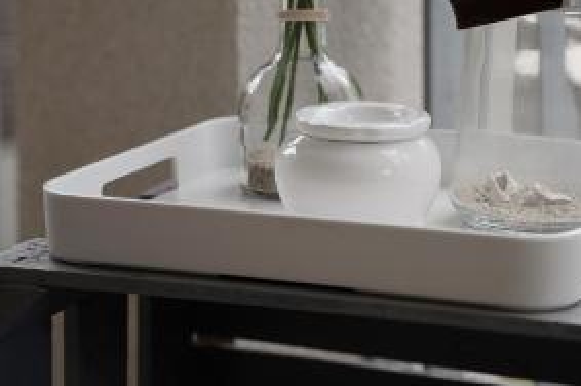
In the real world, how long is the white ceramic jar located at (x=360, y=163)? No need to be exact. 0.1 meters
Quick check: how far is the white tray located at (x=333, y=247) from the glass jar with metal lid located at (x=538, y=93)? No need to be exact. 0.2 meters
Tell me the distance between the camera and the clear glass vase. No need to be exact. 1.5 meters
